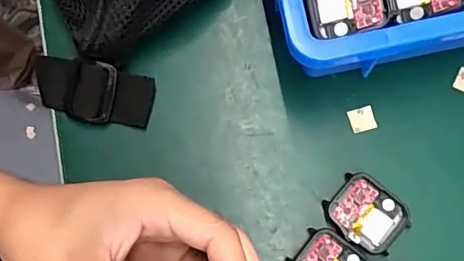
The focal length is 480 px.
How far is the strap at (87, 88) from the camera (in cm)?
30.9
